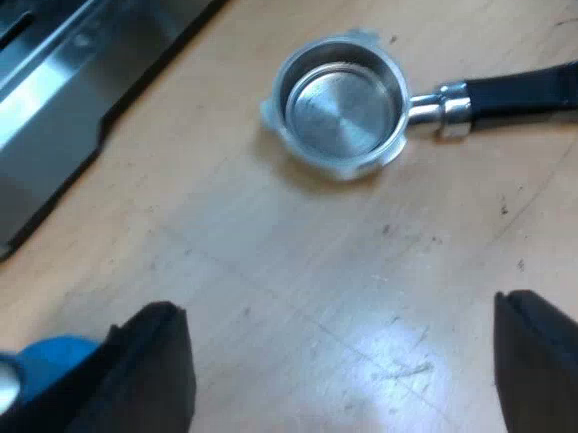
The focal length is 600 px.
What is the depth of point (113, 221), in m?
0.275
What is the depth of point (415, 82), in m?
0.308
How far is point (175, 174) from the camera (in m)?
0.284
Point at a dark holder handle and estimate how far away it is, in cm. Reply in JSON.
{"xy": [576, 92], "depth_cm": 28.1}
